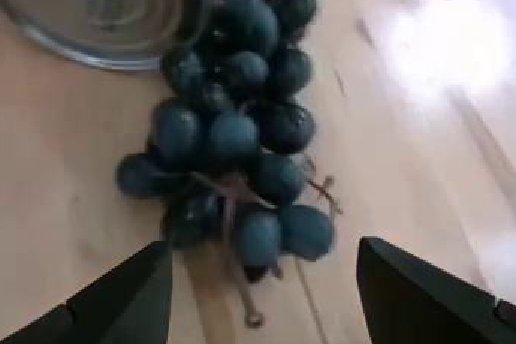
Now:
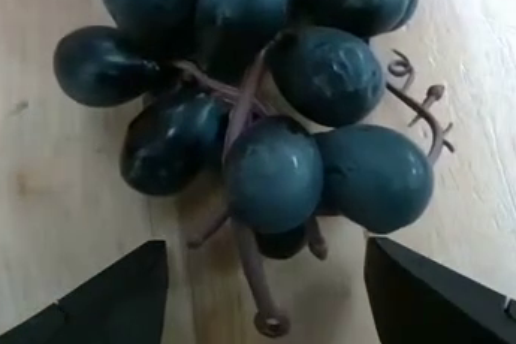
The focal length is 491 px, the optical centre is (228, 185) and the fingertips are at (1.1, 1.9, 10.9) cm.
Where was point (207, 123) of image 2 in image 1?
[211, 207]
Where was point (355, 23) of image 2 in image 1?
[284, 147]
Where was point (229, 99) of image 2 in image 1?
[223, 194]
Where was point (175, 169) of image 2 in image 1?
[196, 234]
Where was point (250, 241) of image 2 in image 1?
[241, 273]
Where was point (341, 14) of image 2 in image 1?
[276, 141]
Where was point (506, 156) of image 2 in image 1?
[371, 216]
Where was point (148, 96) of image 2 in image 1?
[168, 192]
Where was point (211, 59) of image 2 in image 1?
[212, 172]
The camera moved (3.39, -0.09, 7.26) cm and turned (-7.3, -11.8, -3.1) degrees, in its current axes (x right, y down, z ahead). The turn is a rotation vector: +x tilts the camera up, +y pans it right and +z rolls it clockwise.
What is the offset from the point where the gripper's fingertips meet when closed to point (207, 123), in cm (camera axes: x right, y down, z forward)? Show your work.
Match in image 1: (211, 207)
Lens distortion: small
Without the rotation = (211, 207) rotated by (7.3, 11.8, 3.1) degrees = (314, 146)
Parallax in x = 314 - 207 = 107 px
Pixels from centre = 314 - 228 = 86 px
Depth = (focal length * move right - pixels from centre * move ahead) / parallax = (491 * 3.39 - 86 * 7.26) / 107 = (1664.49 - 624.36) / 107 = 1040.13 / 107 = 9.7 cm
Right of the camera = (x - centre x) * depth / focal length = (207 - 228) * 9.7 / 491 = -0.4 cm
Down from the camera = (y - centre y) * depth / focal length = (123 - 185) * 9.7 / 491 = -1.2 cm
From the fingertips = (right, down, depth) - fingertips = (-0.4, -1.2, 9.7) - (1.1, 1.9, 10.9) = (-1.5, -3.1, -1.2) cm
Between the fingers? no
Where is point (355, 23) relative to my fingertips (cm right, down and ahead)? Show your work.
Match in image 1: (284, 147)
Lens distortion: small
Without the rotation = (284, 147) rotated by (7.3, 11.8, 3.1) degrees = (397, 86)
Parallax in y = 86 - 23 = 63 px
Pixels from centre = 86 - 185 = -99 px
Depth = (focal length * move down - pixels from centre * move ahead) / parallax = (491 * (-0.09) - (-99) * 7.26) / 63 = (-44.19 - (-718.74)) / 63 = 674.55 / 63 = 10.7 cm
Right of the camera = (x - centre x) * depth / focal length = (355 - 228) * 10.7 / 491 = 2.8 cm
Down from the camera = (y - centre y) * depth / focal length = (23 - 185) * 10.7 / 491 = -3.5 cm
From the fingertips = (right, down, depth) - fingertips = (2.8, -3.5, 10.7) - (1.1, 1.9, 10.9) = (1.7, -5.4, -0.2) cm
Between the fingers? no
